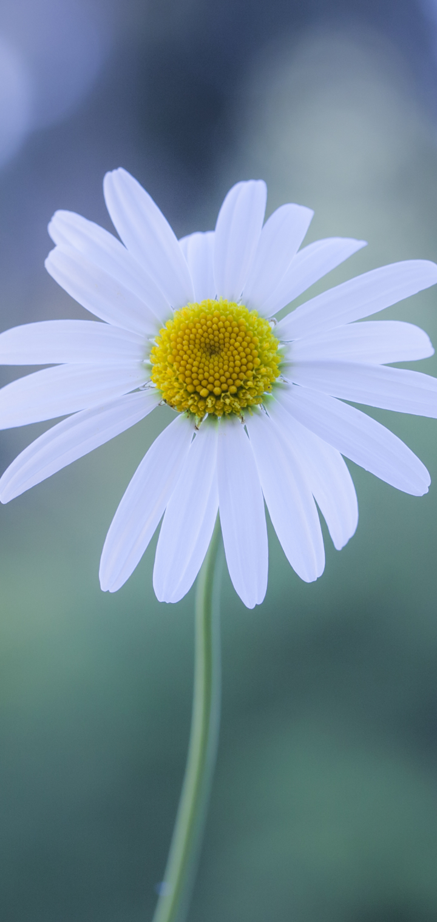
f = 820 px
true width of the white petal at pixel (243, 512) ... 4 mm
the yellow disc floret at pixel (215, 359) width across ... 14 mm
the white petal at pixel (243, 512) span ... 20 mm
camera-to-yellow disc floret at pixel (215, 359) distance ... 92 mm
